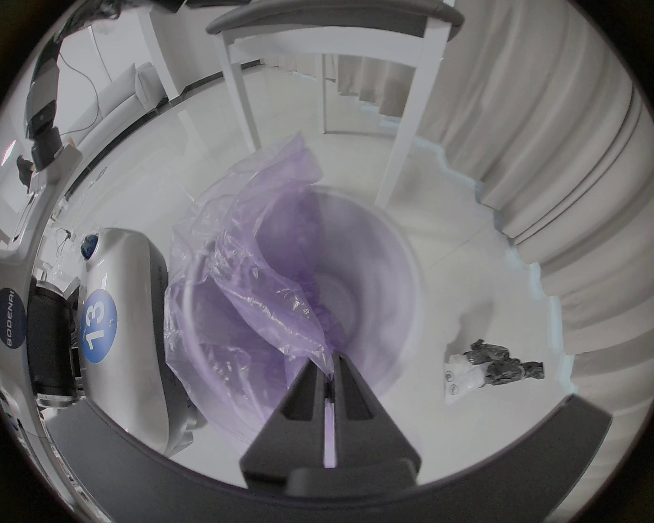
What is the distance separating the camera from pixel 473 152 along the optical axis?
43.9cm

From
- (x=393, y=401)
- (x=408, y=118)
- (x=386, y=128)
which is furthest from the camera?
(x=386, y=128)

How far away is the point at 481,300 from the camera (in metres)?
0.37

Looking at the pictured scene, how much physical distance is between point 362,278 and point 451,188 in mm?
538

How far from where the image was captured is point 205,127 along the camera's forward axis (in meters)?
0.76

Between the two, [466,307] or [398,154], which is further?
[466,307]

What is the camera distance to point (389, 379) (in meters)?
0.12

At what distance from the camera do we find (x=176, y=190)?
0.55 metres

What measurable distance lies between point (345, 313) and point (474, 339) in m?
0.34

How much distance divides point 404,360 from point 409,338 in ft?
0.06

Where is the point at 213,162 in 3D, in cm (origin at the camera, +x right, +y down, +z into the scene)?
(-46.7, -41.1, 59.7)

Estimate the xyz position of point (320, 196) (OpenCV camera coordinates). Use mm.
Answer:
(-6, -74, 192)

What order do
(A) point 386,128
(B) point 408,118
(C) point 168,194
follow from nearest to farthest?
1. (B) point 408,118
2. (C) point 168,194
3. (A) point 386,128

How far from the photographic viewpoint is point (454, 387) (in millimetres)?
260

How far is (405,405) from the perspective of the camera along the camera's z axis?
287 mm

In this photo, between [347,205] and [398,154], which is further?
[398,154]

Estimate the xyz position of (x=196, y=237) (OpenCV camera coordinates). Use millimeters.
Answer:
(-109, -20, 127)

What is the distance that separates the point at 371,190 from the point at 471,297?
41.2 centimetres

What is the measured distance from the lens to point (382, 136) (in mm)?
631

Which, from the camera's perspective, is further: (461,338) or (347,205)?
(461,338)

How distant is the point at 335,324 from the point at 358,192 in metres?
0.37

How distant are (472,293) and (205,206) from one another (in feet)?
1.84

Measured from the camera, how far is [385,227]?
17.5cm
